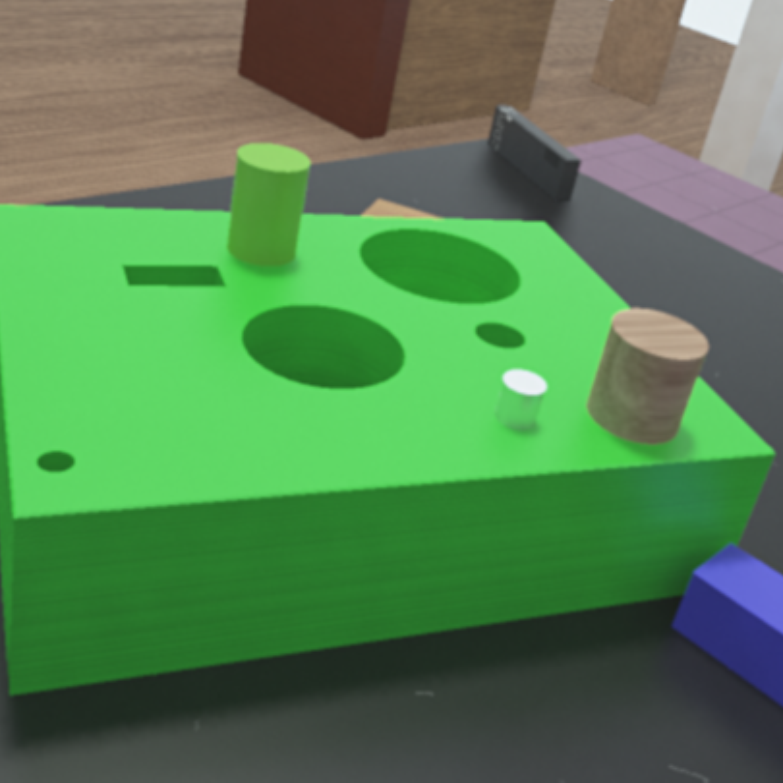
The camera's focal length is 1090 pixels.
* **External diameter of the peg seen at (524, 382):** 0.011 metres
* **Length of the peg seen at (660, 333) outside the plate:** 0.026 metres
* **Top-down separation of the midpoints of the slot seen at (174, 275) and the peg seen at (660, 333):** 0.135 metres
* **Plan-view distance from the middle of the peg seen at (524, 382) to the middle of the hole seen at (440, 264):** 0.088 metres
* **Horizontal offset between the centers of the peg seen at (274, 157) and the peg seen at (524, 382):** 0.105 metres
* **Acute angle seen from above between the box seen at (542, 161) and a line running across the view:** 67 degrees
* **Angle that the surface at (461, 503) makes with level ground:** 90 degrees
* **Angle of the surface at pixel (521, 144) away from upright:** 0 degrees
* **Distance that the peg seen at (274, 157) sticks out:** 0.031 metres
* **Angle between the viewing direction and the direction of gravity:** 58 degrees
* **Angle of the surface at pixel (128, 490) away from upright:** 90 degrees
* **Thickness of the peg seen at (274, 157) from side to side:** 0.021 metres
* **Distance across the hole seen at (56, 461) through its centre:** 0.008 metres
